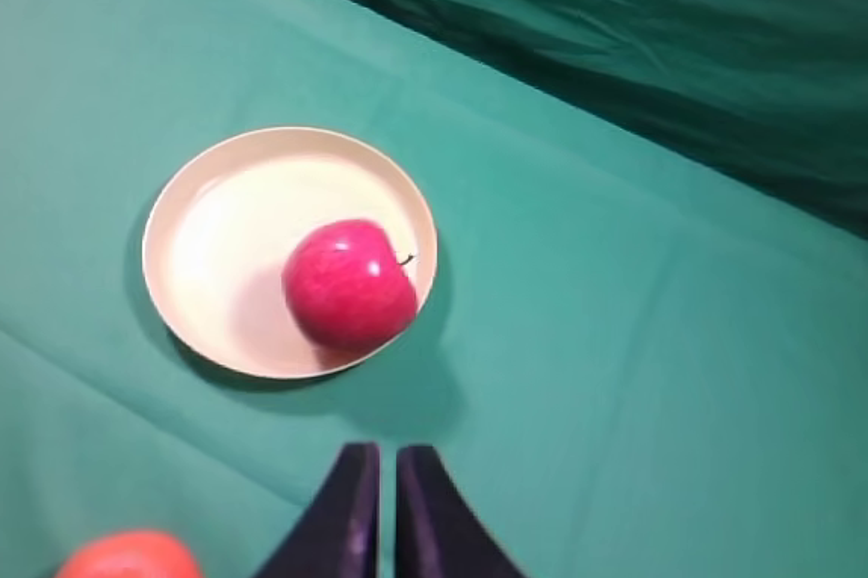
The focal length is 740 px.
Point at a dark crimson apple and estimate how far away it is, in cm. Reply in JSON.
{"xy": [350, 283], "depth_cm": 40.3}
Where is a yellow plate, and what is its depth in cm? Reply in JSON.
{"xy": [210, 217], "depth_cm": 49.5}
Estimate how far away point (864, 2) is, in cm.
44.3
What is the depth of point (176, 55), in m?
0.564
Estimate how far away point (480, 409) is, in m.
0.450
